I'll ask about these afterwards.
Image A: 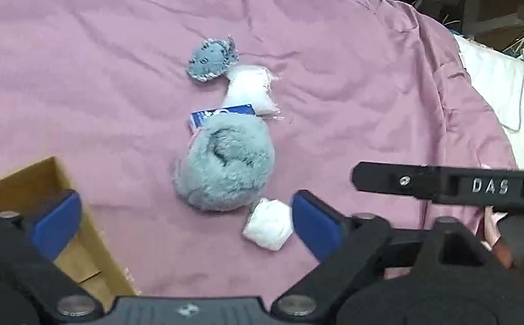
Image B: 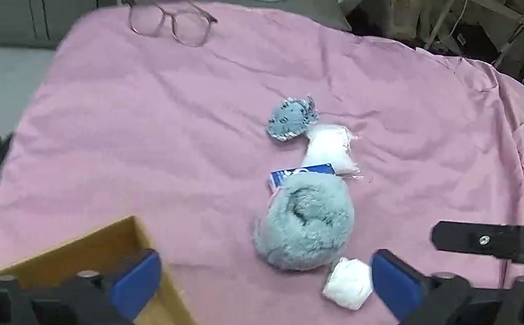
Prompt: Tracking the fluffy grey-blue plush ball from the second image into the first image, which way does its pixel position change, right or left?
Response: Left

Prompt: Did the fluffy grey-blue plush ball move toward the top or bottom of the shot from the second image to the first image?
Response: Top

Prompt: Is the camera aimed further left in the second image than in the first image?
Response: Yes

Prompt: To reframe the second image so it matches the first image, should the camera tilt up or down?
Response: Down

